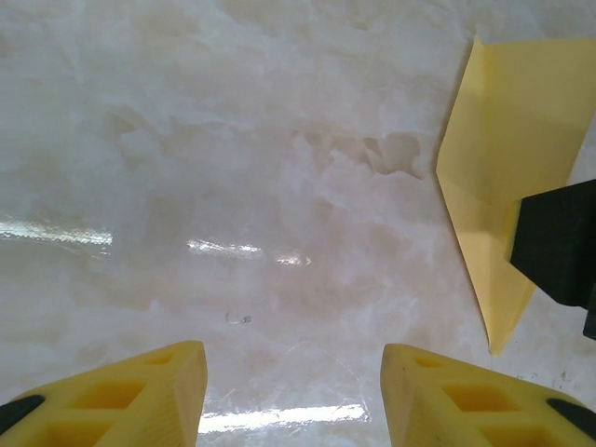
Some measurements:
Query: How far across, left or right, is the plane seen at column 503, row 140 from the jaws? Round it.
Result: Right by 14 cm.
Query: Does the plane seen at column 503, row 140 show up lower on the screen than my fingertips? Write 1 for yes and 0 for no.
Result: 0.
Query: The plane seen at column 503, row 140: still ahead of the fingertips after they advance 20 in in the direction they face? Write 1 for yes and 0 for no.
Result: 0
